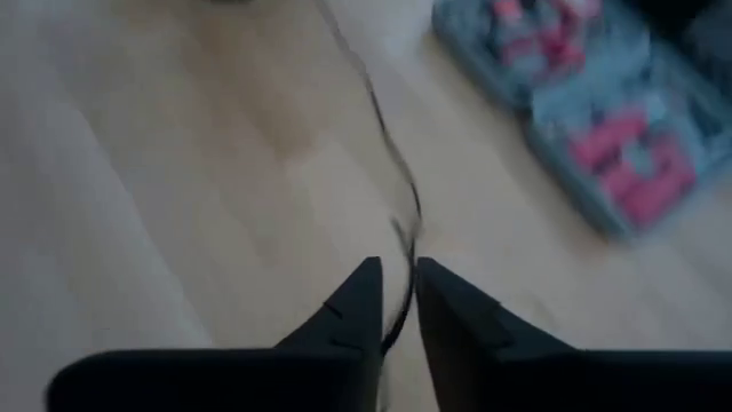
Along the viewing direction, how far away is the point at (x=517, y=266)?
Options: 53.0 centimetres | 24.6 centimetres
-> 24.6 centimetres
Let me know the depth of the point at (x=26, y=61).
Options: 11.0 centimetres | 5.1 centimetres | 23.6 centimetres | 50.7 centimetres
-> 23.6 centimetres
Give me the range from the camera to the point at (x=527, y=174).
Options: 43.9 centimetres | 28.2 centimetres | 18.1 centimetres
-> 28.2 centimetres
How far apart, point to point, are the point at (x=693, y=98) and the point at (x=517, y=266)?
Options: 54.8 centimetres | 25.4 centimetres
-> 25.4 centimetres
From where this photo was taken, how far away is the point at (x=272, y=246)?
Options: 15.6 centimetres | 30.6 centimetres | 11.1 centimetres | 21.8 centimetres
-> 21.8 centimetres
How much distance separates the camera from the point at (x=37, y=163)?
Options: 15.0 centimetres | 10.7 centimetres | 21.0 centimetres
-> 21.0 centimetres
